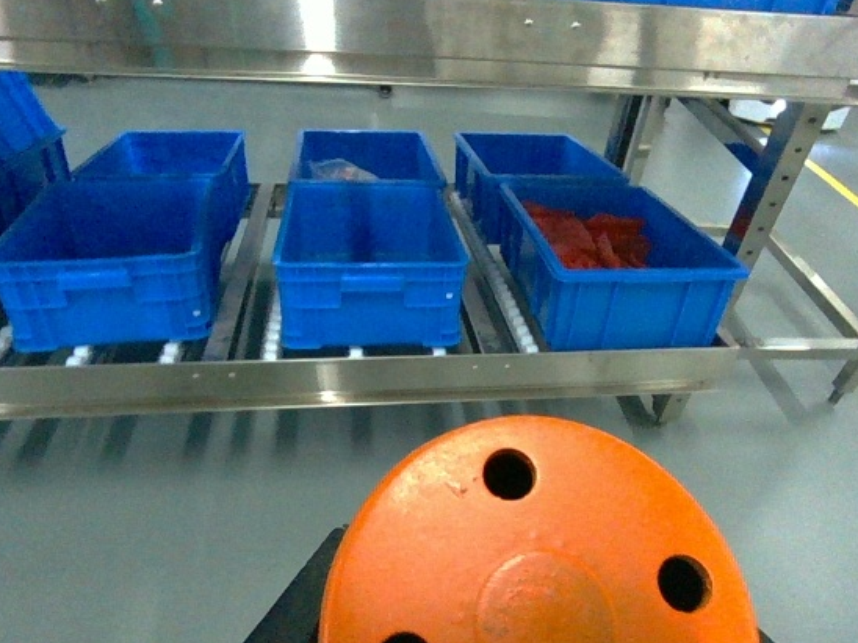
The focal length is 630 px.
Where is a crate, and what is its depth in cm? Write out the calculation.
Pixel: (348, 287)
Edge pixels: (276, 266), (465, 264)
Apparent size = √((465 - 276)² + (266 - 264)²) = 189 px
Actual size ≈ 30.8 cm
Distance from the camera = focal length · actual size / apparent size = 630 · 30.8 / 189 = 102.7 cm
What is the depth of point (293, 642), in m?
0.070
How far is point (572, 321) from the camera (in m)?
1.117
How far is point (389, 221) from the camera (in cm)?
141.5
